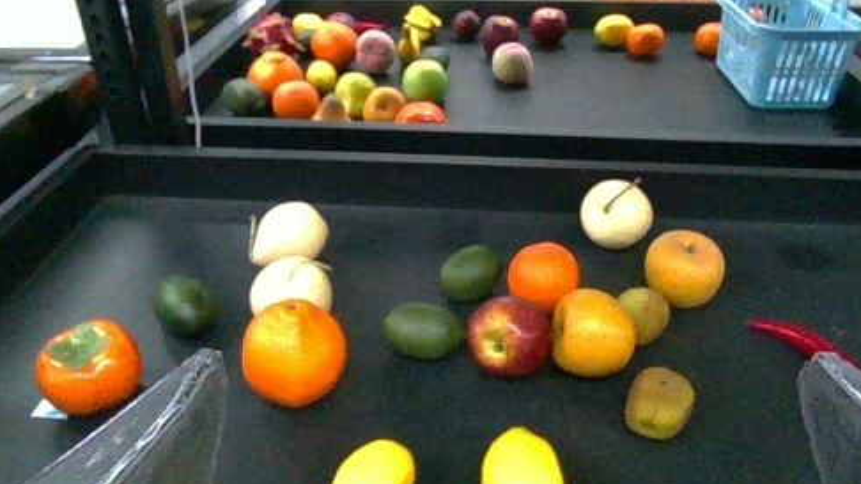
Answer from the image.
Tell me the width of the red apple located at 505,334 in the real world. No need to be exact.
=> I'd put it at 80 mm.
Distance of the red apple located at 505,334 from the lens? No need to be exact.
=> Roughly 668 mm from the viewpoint.
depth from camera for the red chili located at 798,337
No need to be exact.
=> The camera is 726 mm from the red chili located at 798,337.
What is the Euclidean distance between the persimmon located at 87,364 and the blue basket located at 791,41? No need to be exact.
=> My estimate is 1187 mm.
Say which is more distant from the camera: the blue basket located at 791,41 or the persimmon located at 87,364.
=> The blue basket is further.
